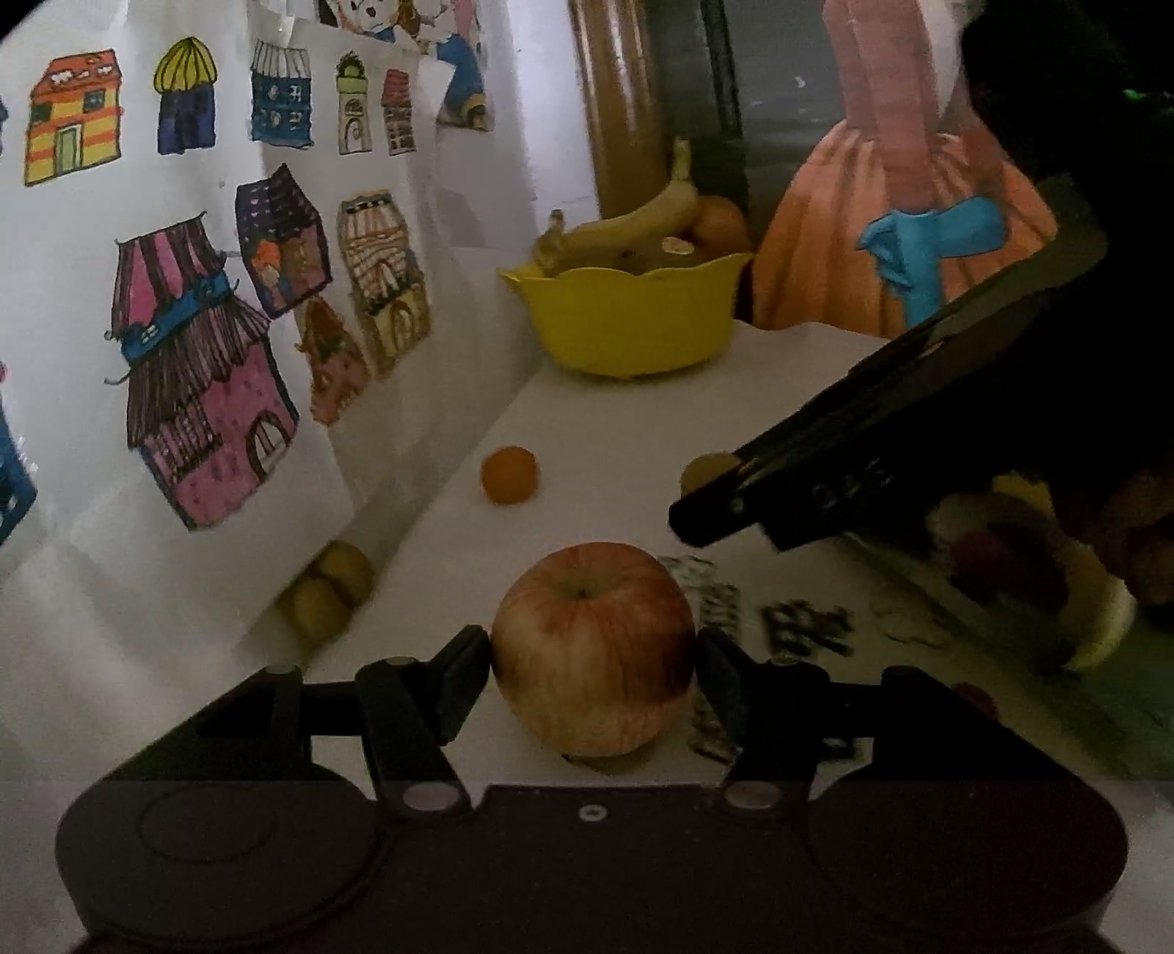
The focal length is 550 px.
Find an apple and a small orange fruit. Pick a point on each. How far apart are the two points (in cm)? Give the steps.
Apple: pixel (593, 634), depth ≈ 13.6 cm
Small orange fruit: pixel (511, 468), depth ≈ 30.4 cm
Gap in the image plane ≈ 7.0 cm
Depth gap = 30.4 - 13.6 = 16.8 cm
Straight-line distance = sqrt(gap in the image plane^2 + depth gap^2) = sqrt(7.0^2 + 16.8^2) = 18.2 cm
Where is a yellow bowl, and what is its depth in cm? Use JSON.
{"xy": [609, 323], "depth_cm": 39.9}
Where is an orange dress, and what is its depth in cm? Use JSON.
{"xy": [902, 153], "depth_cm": 56.7}
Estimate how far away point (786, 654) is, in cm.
19.4
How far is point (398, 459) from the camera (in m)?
0.296
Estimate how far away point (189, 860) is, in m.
0.038
